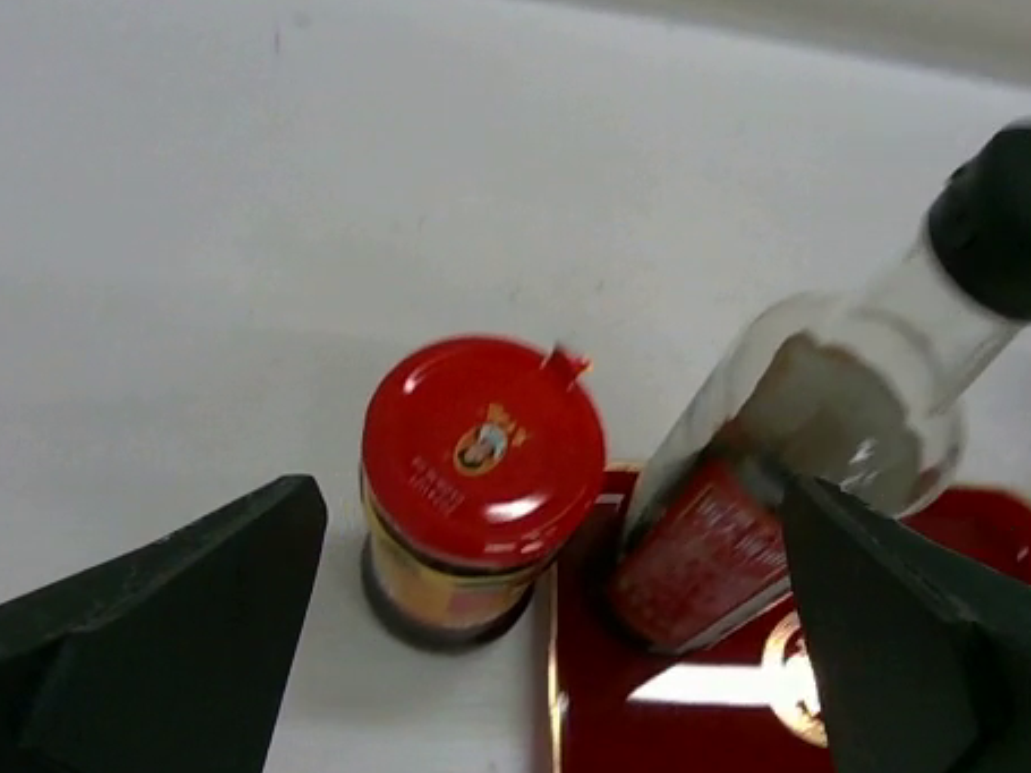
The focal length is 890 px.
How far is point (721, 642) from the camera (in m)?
0.36
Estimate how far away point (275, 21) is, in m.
0.47
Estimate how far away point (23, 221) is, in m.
0.38
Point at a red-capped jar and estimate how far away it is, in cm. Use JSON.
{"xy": [481, 431], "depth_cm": 23.5}
